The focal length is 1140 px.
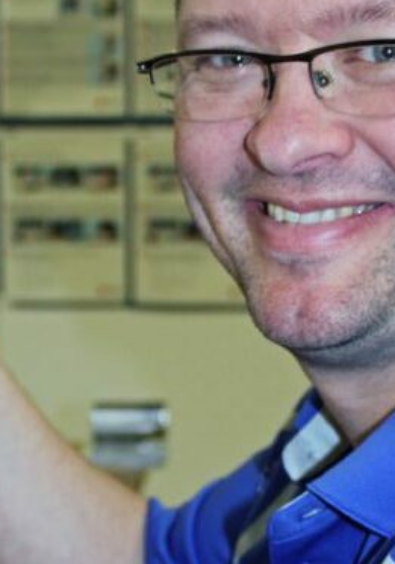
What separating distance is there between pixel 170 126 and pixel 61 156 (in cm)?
27

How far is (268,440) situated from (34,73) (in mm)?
1029

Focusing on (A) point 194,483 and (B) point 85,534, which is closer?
(B) point 85,534

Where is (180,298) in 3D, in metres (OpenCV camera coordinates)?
(-0.04, 0.04, 2.70)

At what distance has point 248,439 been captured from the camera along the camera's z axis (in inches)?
108

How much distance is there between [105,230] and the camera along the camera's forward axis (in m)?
2.70

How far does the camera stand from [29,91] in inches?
104

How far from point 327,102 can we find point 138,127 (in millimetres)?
1907

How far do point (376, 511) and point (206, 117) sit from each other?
32 centimetres

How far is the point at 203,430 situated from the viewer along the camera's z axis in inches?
108

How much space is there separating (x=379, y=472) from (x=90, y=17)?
2.03 metres

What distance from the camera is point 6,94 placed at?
264 cm

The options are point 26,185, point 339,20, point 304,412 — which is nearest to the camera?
point 339,20

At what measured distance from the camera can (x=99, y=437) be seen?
194cm

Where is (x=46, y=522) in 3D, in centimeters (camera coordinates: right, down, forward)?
(-14, 23, 109)

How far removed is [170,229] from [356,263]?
189cm

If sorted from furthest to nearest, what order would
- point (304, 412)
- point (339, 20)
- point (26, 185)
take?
1. point (26, 185)
2. point (304, 412)
3. point (339, 20)

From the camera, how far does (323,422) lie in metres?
1.05

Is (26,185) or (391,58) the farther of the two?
(26,185)

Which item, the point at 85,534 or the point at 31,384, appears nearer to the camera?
the point at 85,534

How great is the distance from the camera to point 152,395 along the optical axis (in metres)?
2.75

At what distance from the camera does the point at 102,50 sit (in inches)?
104

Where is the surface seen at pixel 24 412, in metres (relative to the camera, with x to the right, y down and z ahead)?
(-0.16, 0.12, 1.09)
